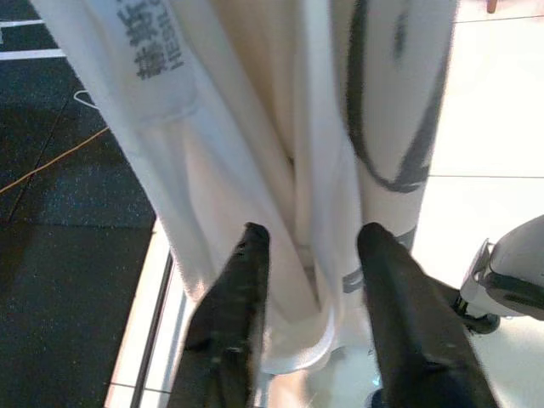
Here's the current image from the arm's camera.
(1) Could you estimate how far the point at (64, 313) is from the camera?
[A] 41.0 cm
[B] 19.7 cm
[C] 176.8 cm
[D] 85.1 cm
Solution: D
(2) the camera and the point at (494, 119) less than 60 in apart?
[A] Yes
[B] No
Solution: A
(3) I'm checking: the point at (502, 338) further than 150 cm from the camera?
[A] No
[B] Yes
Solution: A
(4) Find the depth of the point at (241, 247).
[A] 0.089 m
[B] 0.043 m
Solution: A
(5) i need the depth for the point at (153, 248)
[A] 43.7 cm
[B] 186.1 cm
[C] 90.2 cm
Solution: C
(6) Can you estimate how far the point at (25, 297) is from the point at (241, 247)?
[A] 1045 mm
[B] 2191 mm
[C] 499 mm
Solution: A
